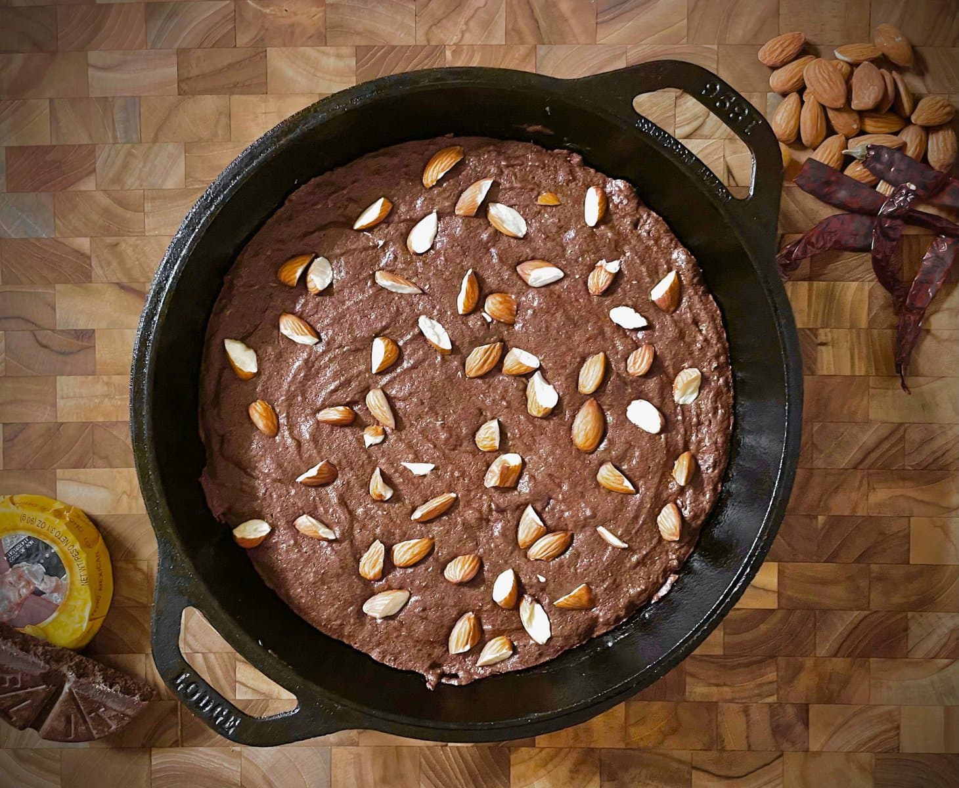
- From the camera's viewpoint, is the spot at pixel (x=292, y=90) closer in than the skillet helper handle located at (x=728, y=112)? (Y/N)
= N
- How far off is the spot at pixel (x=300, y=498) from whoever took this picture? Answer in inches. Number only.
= 19.2
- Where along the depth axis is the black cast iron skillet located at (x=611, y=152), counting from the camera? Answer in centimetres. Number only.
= 48.2
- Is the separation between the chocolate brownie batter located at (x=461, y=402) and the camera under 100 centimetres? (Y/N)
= Y
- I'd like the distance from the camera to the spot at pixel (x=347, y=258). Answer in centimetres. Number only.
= 48.4
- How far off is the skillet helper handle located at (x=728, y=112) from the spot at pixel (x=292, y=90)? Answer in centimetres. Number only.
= 19.6
